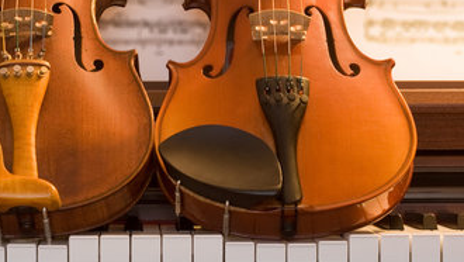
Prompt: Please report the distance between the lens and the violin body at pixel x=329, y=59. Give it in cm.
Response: 65.4 cm.

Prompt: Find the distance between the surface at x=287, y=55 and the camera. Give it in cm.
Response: 65.0 cm.

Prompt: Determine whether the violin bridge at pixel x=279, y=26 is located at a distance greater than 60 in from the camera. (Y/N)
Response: N.

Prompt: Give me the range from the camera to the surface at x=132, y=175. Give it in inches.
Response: 23.4 in.

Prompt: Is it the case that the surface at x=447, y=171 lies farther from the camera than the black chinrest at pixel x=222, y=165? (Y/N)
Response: Y.

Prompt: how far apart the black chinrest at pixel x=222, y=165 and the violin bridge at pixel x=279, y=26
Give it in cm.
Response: 14.3 cm.

